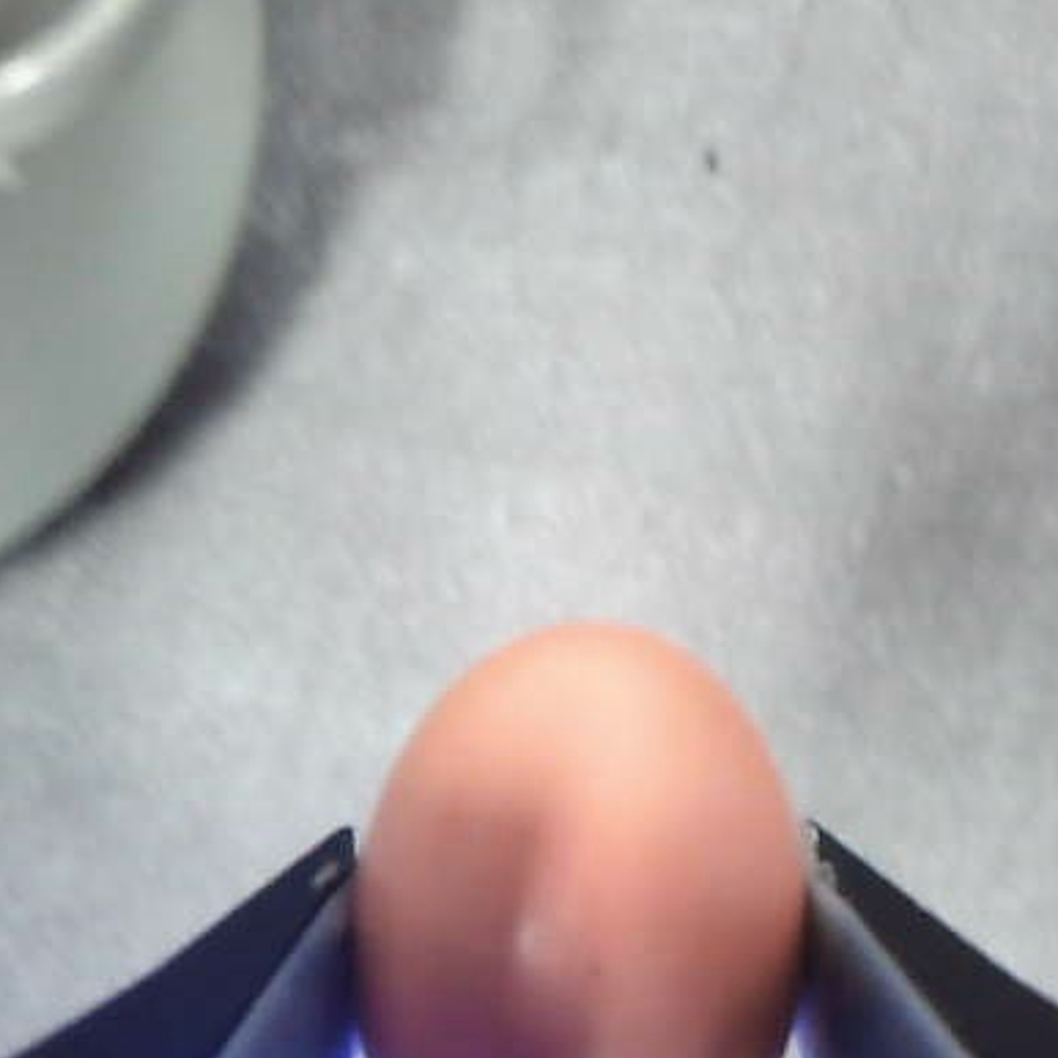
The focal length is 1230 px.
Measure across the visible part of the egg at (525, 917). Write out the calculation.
Actual size ≈ 4.1 cm
Edge pixels: (354, 927), (803, 902)
Size in the image = sqrt((803 - 354)^2 + (927 - 902)^2) = 450 px
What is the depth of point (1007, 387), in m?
0.266
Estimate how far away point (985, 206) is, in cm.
27.1
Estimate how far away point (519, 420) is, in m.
0.283
